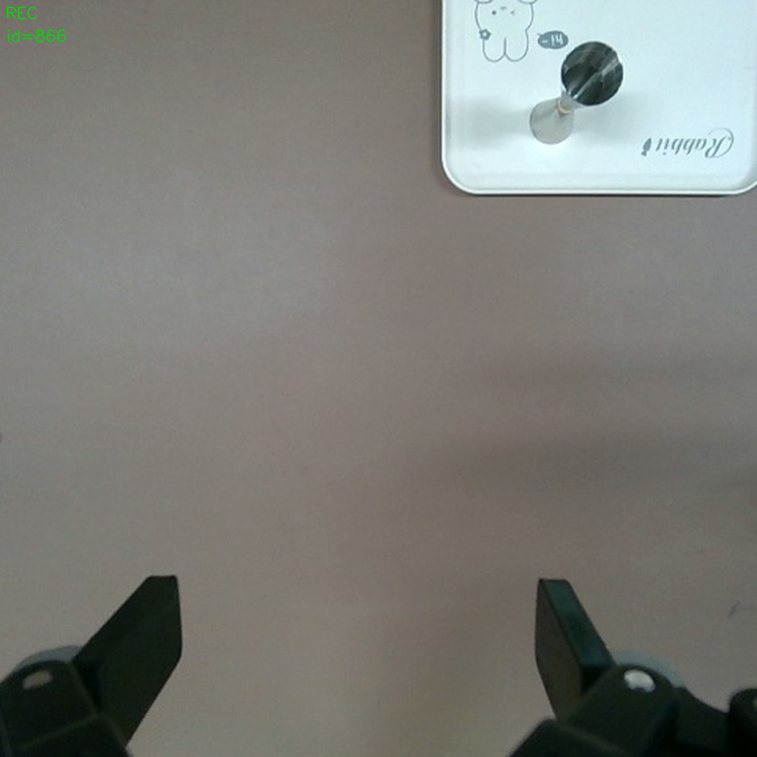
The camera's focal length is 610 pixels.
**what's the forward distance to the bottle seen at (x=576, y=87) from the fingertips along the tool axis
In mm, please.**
317mm

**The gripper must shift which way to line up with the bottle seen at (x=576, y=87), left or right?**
right

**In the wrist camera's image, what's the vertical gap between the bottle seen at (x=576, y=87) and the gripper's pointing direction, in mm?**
up by 259mm

